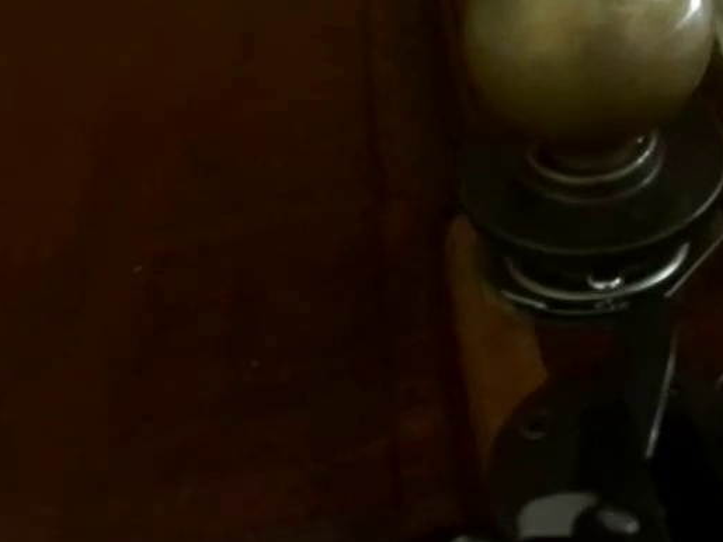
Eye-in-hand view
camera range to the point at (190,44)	18 inches.
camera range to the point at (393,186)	13 inches.
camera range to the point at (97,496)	10 inches.
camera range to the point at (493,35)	8 inches.
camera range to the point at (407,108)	15 inches.
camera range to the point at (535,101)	8 inches.
